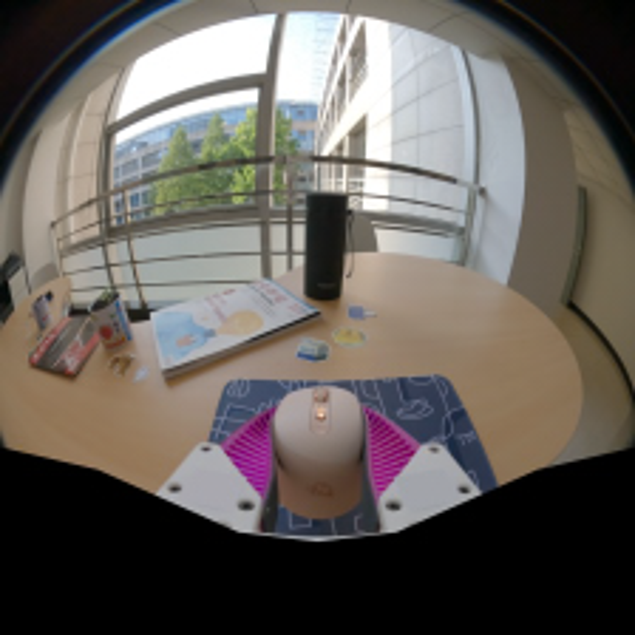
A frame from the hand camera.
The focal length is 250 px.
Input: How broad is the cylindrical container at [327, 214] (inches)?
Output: My estimate is 2.8 inches.
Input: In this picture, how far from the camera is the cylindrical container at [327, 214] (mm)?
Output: 425 millimetres or so.
